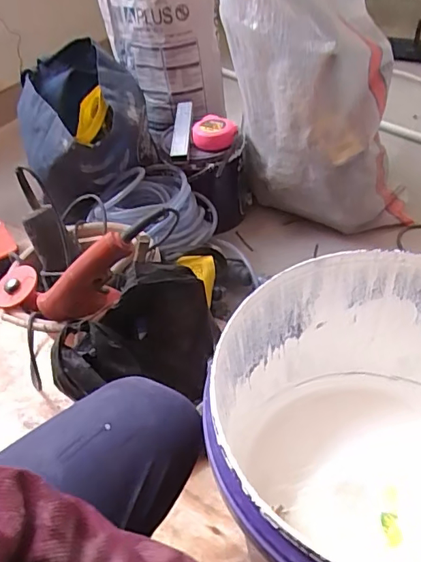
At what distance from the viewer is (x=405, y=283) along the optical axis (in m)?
0.497

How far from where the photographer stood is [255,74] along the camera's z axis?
0.941m

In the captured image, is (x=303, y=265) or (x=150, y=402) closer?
(x=150, y=402)

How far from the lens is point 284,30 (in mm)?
894

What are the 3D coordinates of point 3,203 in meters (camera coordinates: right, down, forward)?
(-0.512, -0.192, 1.225)

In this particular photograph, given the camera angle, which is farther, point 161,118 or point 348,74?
point 161,118

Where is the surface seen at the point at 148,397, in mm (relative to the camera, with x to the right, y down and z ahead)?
(-56, 105, 445)

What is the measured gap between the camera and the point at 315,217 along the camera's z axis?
1.033 metres

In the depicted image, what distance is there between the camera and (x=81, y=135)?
2.920ft

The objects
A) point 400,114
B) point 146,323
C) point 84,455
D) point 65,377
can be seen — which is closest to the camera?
point 84,455

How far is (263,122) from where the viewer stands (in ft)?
3.080

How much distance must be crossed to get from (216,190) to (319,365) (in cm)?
55.1

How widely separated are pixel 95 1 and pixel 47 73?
7.33 inches

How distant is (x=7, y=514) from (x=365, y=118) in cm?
87.2

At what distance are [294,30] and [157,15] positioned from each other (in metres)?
0.276

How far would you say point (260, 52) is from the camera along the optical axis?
34.51 inches

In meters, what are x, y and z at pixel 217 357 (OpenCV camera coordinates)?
(0.006, 0.065, 0.413)

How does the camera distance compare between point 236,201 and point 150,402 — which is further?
point 236,201

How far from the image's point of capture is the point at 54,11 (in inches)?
40.74

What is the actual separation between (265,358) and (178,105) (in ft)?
2.548

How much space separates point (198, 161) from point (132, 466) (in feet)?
2.272

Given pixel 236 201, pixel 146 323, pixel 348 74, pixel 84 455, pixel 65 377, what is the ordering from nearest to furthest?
pixel 84 455 → pixel 65 377 → pixel 146 323 → pixel 348 74 → pixel 236 201

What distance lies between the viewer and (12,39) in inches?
43.68
